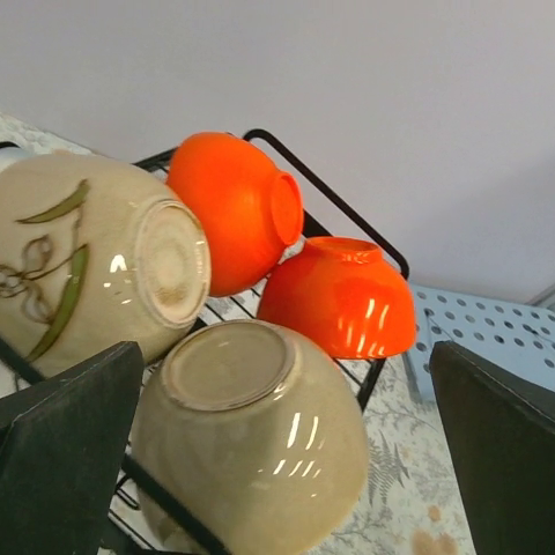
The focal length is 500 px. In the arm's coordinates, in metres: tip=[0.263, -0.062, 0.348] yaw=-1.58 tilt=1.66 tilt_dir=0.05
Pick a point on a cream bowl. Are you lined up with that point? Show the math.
Cream bowl: at (251, 444)
Going straight down, the gripper lands at: (193, 438)
Error right in the image ~ 0.019 m
Error up in the image ~ -0.002 m
Image right, in the arm's axes = (cos(yaw), sin(yaw)) = (cos(-1.58), sin(-1.58)) = (-0.009, -1.000)
Image up, in the arm's axes = (-sin(yaw), cos(yaw)) = (1.000, -0.009)
Move = error right * image right + error up * image up = 0.019 * (-0.009, -1.000) + (-0.002) * (1.000, -0.009) = (-0.002, -0.019) m
Goal = tip + move = (0.263, -0.062) + (-0.002, -0.019) = (0.261, -0.081) m
Distance to move = sqrt((-0.002)**2 + (-0.019)**2) = 0.019 m
Lined up (within 0.02 m)? 0.019 < 0.02, so yes
